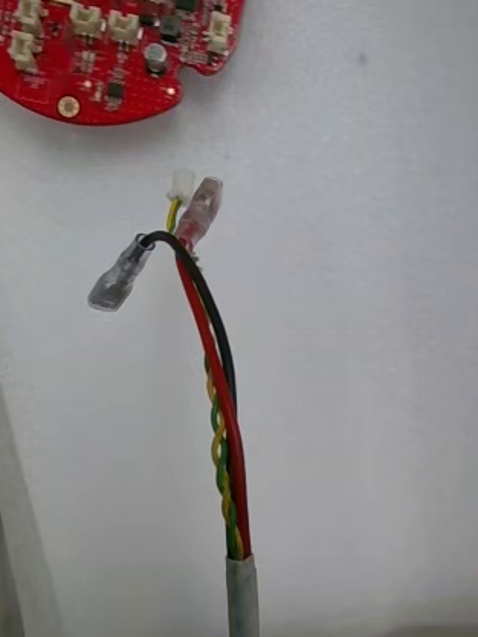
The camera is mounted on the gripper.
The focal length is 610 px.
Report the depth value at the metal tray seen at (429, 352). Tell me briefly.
About 21.5 centimetres.
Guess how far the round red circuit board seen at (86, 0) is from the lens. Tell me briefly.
That's 19.0 centimetres.
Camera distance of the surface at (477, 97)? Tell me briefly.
That's 20.5 centimetres.
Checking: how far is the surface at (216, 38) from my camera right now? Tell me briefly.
The depth is 18.7 centimetres.
